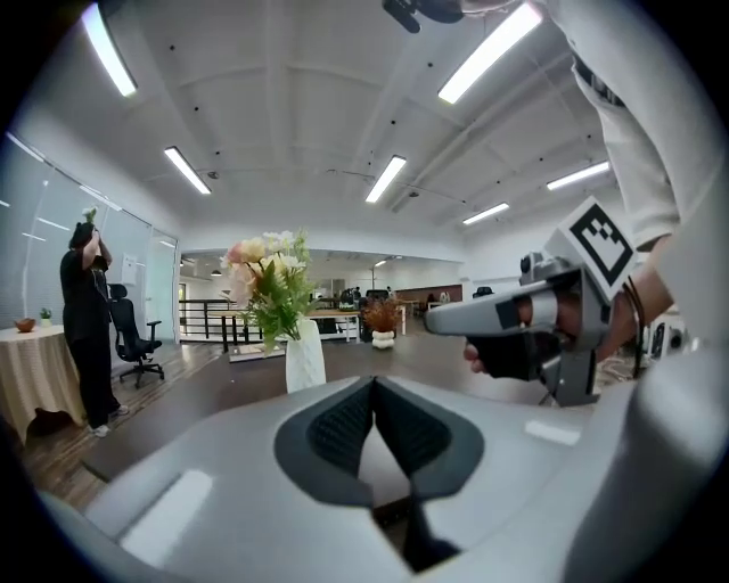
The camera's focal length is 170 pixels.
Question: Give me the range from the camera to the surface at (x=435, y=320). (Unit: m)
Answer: 0.13

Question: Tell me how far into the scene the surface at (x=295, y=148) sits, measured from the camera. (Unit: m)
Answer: 2.41

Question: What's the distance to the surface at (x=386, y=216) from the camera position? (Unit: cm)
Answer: 433

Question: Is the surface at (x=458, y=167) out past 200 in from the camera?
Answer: Nope

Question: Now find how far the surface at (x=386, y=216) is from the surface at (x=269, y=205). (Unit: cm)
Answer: 292

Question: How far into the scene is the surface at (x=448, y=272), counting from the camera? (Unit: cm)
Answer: 601

